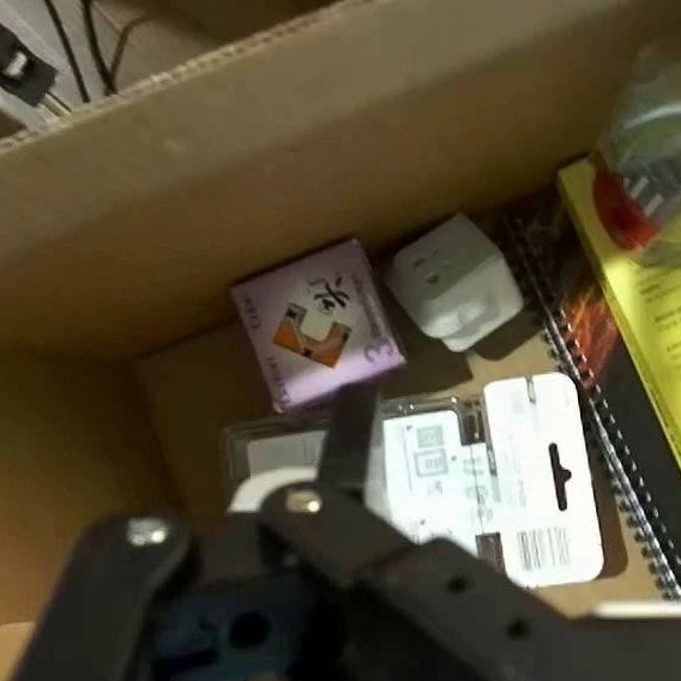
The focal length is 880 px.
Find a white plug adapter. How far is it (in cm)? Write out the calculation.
Pixel: (449, 276)
Opposite edges: (422, 238), (488, 333)
Apparent size = √((488 - 422)² + (333 - 238)²) = 116 px
Actual size ≈ 5.7 cm
Distance from the camera = focal length · actual size / apparent size = 880 · 5.7 / 116 = 43.2 cm
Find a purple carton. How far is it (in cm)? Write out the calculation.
Pixel: (309, 306)
Opposite edges: (254, 350), (379, 301)
Apparent size = √((379 - 254)² + (350 - 301)²) = 134 px
Actual size ≈ 6.0 cm
Distance from the camera = focal length · actual size / apparent size = 880 · 6.0 / 134 = 39.4 cm
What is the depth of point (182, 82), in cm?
20.8
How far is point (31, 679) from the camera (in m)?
0.084
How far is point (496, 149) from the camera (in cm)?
36.0
